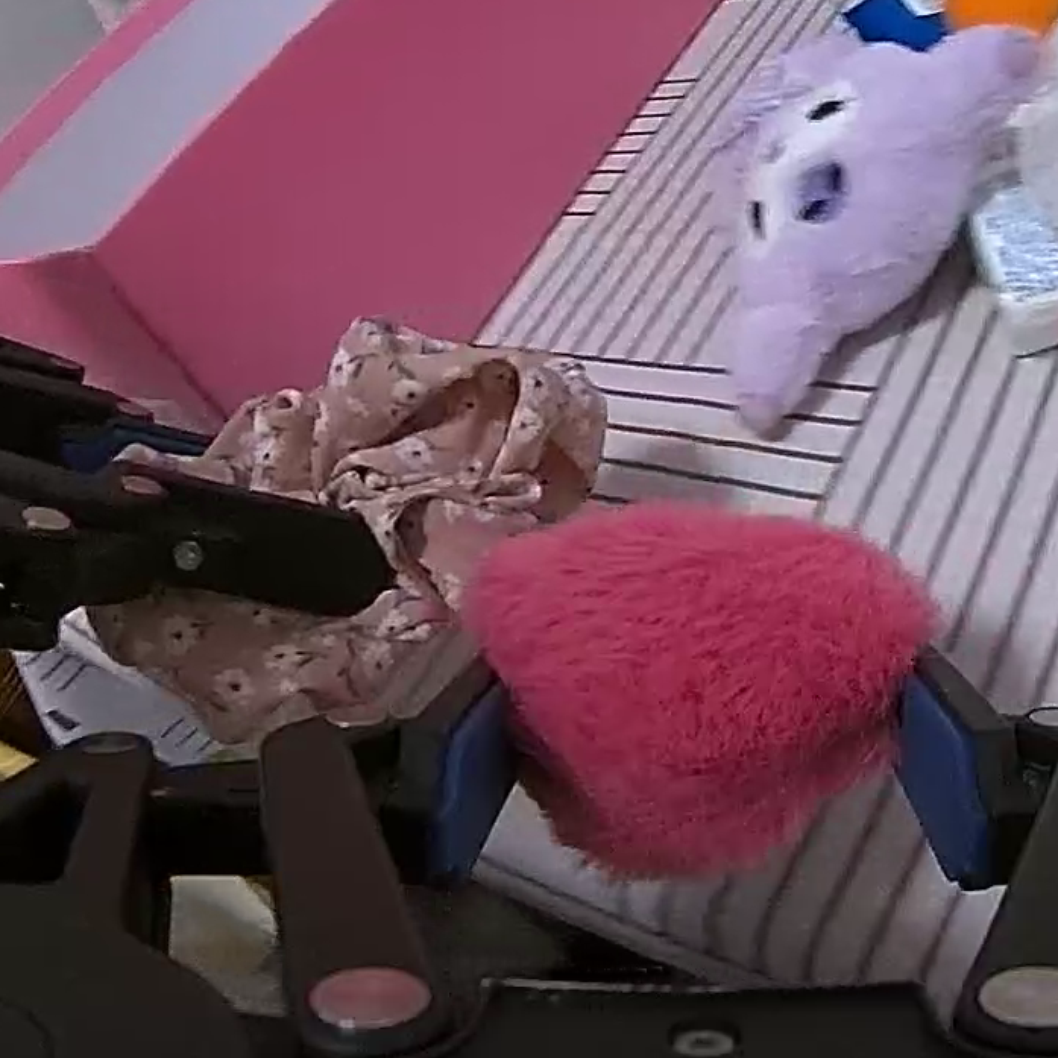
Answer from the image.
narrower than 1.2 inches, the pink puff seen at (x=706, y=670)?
No.
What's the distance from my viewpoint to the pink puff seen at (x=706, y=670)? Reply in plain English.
The estimated depth of the pink puff seen at (x=706, y=670) from the camera is 135 millimeters.
